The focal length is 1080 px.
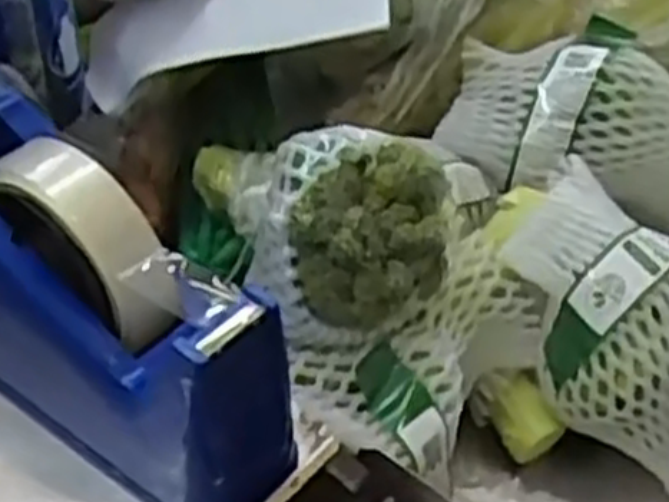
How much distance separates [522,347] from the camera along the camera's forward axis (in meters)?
0.58

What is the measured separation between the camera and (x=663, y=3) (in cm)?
69.4

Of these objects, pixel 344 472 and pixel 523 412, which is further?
pixel 523 412

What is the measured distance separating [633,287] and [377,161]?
0.460 ft

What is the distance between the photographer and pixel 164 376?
0.42 metres

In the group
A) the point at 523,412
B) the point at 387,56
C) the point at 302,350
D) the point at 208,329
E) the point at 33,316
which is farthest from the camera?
the point at 387,56

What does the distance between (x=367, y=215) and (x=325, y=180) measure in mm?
25

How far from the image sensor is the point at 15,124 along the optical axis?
46.4cm

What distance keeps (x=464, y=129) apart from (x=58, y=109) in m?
0.23

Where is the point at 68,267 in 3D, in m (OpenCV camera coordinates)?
(-0.105, 0.007, 0.424)

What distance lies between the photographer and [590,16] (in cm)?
67.2

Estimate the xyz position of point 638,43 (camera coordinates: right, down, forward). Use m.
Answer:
(0.180, -0.122, 0.642)

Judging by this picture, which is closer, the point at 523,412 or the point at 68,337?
the point at 68,337

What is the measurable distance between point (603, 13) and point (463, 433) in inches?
10.85

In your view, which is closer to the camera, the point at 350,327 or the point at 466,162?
the point at 350,327

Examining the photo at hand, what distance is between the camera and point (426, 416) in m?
0.50

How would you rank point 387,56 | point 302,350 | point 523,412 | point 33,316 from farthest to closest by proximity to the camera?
point 387,56 > point 523,412 > point 302,350 > point 33,316

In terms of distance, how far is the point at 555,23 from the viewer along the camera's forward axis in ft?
2.24

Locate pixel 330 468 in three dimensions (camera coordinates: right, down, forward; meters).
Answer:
(-0.002, 0.090, 0.447)

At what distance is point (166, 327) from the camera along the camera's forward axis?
409 millimetres

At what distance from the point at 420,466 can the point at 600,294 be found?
12.1 cm

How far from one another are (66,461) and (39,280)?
0.09 m

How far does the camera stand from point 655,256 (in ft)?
1.75
